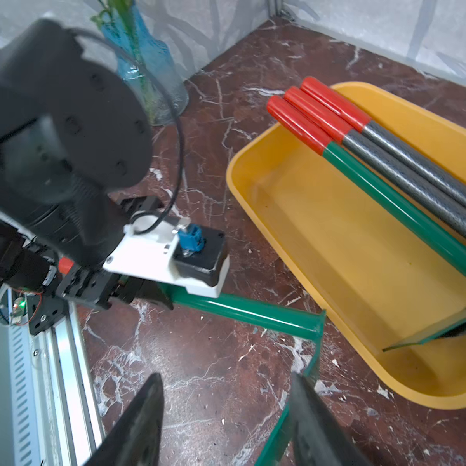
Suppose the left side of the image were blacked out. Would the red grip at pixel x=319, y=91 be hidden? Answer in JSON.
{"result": "no"}
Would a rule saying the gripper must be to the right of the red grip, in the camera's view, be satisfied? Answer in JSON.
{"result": "no"}
